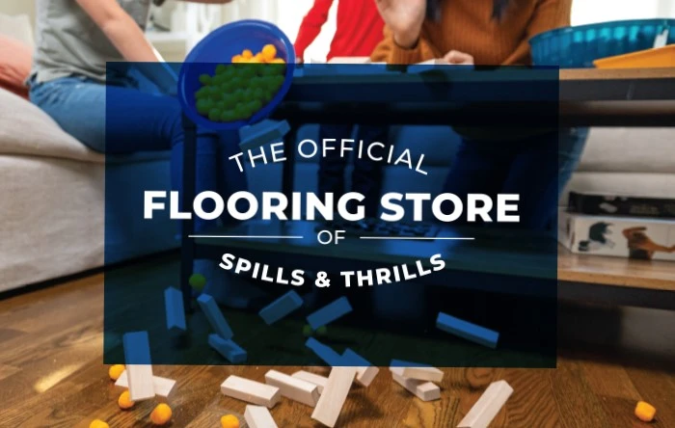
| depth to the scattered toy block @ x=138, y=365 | 86.5 centimetres. |
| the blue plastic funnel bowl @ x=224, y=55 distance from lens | 116.7 centimetres. |
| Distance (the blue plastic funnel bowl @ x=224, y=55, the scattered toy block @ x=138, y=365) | 52.5 centimetres. |
